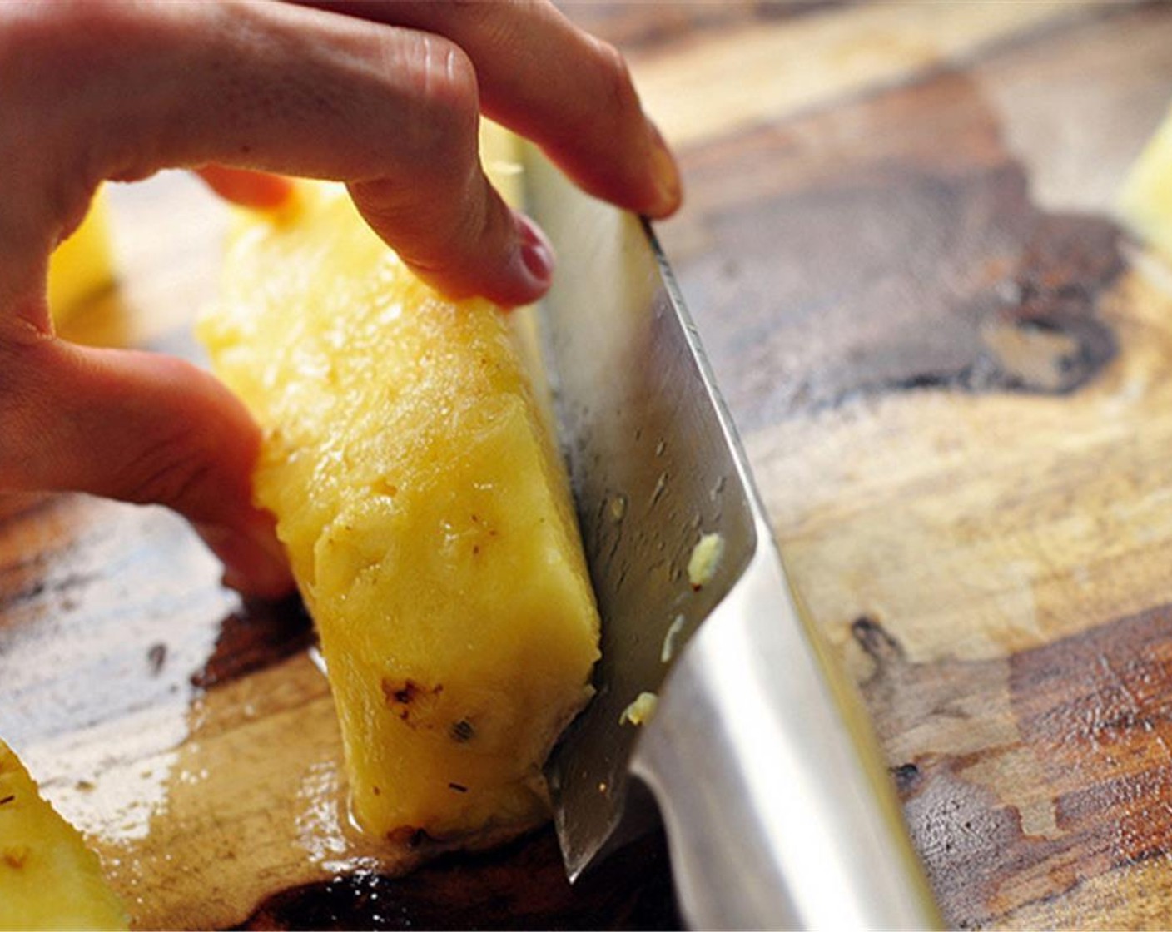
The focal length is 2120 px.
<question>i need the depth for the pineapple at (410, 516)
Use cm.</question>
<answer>Roughly 27.7 cm</answer>
